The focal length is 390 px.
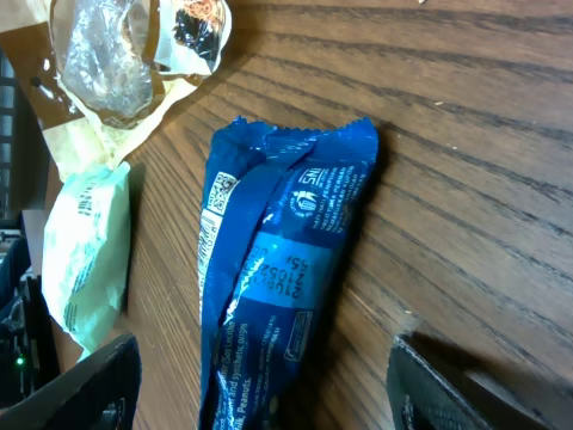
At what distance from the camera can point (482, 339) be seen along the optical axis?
86 mm

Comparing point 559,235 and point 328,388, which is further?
point 328,388

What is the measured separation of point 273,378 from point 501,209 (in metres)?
0.069

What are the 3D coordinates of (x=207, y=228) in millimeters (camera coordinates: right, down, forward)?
(-23, 4, 112)

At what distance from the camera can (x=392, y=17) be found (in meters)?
0.103

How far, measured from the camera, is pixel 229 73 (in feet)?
0.528

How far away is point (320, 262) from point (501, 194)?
0.044m

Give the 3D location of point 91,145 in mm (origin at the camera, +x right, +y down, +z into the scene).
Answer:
(-141, -51, 270)

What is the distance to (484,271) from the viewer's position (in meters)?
0.086

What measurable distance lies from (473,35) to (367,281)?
0.065 meters

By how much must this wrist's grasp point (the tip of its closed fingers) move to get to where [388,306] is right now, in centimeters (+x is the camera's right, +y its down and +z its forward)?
(3.3, -1.0, 0.8)

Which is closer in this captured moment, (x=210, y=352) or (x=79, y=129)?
(x=210, y=352)

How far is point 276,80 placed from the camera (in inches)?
5.46

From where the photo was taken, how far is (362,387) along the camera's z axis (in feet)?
0.359

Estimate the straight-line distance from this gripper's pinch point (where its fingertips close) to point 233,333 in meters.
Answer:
0.011

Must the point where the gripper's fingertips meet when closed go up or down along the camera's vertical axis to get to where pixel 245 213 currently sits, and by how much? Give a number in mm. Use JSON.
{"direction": "up", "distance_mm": 35}

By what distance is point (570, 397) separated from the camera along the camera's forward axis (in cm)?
7.4

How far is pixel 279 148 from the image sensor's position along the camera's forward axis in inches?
4.37

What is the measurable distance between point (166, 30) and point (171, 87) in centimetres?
2.6

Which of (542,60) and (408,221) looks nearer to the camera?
(542,60)

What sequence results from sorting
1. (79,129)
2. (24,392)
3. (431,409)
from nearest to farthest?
(431,409) → (79,129) → (24,392)

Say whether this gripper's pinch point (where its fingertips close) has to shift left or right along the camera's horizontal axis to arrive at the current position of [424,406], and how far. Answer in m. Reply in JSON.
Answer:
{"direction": "right", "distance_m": 0.033}

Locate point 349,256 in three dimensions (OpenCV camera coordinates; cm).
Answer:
(1.8, 1.2, 11.3)

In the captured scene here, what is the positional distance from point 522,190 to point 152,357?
0.692 feet

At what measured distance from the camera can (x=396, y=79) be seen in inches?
4.00

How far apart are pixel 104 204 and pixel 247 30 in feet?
0.456

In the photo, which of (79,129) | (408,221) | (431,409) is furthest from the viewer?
(79,129)
